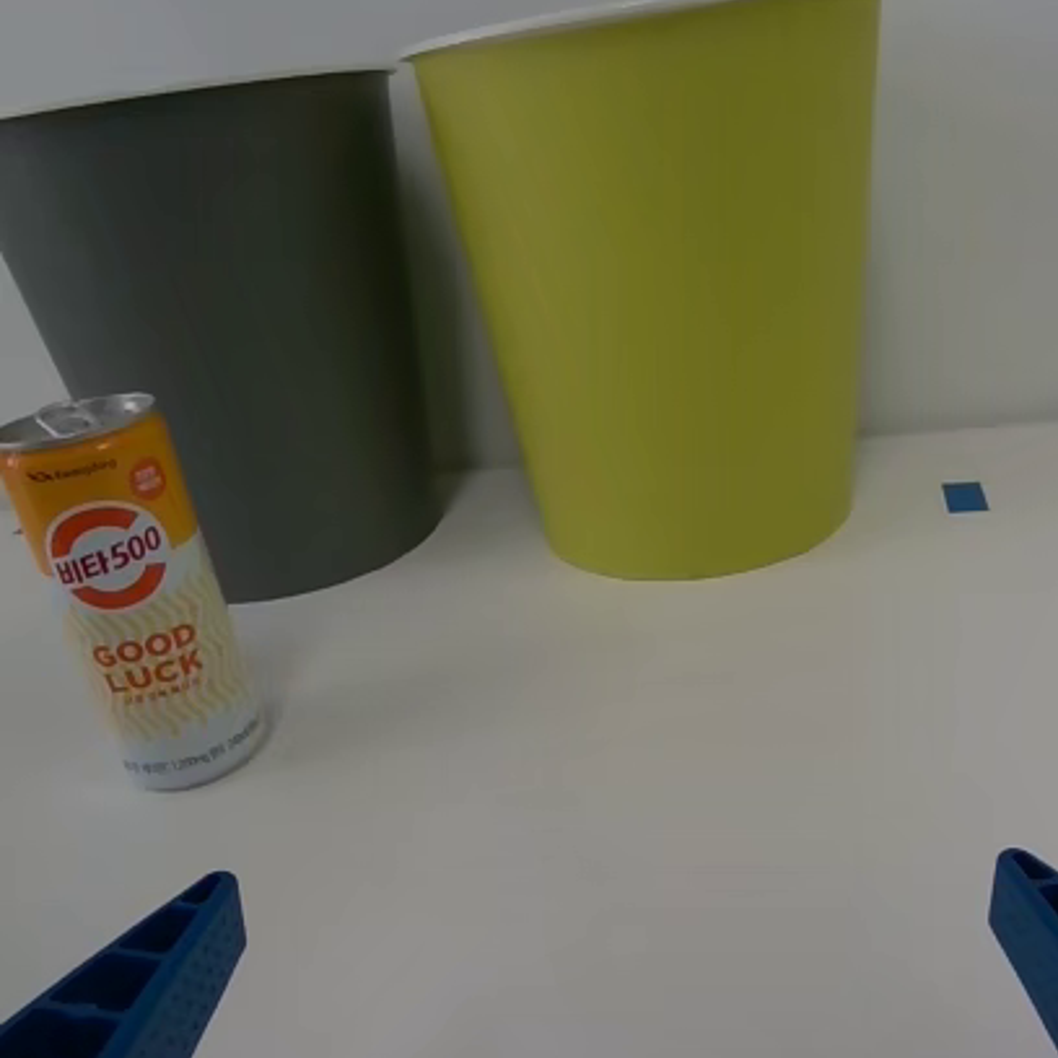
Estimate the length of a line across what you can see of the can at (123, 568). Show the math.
Actual size ≈ 14.0 cm
Edges: (68, 402), (195, 783)
Size in the image = √((195 - 68)² + (783 - 402)²) = 402 px
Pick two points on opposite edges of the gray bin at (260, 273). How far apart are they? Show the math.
Actual size ≈ 23.2 cm
Edges: (186, 93), (241, 601)
Size in the image = √((241 - 186)² + (601 - 93)²) = 511 px
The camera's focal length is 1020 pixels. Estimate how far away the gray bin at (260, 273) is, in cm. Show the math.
Depth = focal length · actual size / size in the image = 1020 · 23.2 / 511 = 46.3 cm
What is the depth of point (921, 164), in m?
0.527
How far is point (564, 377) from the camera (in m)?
0.434
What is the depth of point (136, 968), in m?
0.139
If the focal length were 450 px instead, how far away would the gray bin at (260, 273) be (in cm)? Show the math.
Depth = focal length · actual size / size in the image = 450 · 23.2 / 511 = 20.4 cm
